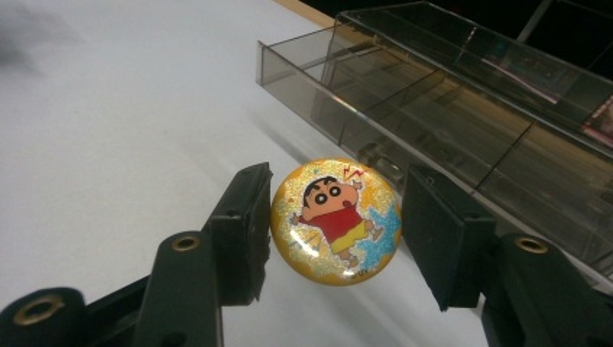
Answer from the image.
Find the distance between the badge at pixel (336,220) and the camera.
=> about 8.7 cm
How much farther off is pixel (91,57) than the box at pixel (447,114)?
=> about 11.1 cm
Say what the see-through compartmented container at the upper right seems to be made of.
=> It seems to be made of clear plastic.
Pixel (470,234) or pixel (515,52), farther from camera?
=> pixel (515,52)
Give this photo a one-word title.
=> Badge
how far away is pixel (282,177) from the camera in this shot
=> about 24.9 cm
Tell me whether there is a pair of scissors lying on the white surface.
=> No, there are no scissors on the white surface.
